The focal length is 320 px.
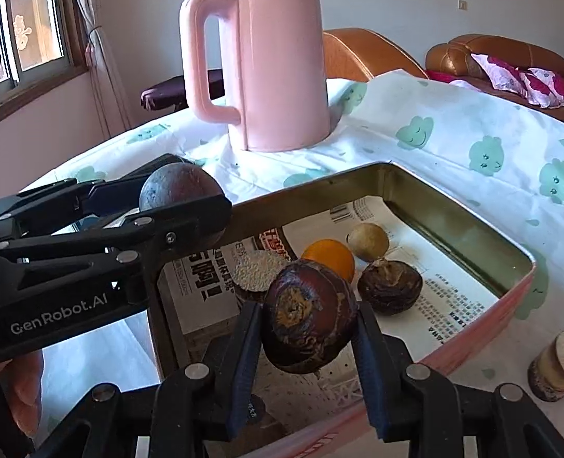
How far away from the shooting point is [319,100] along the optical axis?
370mm

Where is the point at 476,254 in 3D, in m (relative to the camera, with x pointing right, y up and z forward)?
(0.130, -0.018, 0.185)

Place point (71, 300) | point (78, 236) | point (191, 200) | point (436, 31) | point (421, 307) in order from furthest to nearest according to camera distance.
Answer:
1. point (436, 31)
2. point (421, 307)
3. point (191, 200)
4. point (78, 236)
5. point (71, 300)

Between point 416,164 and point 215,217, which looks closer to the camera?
point 215,217

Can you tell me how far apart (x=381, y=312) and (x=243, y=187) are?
0.618ft

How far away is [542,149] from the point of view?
0.270 meters

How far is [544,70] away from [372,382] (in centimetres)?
329.0

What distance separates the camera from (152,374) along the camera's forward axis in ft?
0.532

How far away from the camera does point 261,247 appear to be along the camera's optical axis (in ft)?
0.747

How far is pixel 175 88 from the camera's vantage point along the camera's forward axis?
165.4cm

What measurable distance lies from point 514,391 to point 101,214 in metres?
0.195

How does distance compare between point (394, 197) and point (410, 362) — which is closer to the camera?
point (410, 362)

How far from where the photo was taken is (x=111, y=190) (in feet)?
0.519

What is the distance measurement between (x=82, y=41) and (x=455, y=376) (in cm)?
226.7

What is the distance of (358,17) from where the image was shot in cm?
197.4

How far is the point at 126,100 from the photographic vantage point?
180.4 centimetres

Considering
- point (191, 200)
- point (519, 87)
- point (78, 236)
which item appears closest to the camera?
point (78, 236)

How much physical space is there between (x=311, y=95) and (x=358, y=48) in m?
1.016

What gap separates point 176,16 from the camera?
1764 mm

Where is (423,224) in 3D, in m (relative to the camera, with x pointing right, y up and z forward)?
(0.110, 0.004, 0.232)

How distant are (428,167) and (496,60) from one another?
2409 mm

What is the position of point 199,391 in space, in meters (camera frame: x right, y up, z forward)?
(-0.021, -0.040, 0.070)

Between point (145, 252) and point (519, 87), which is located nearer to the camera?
point (145, 252)
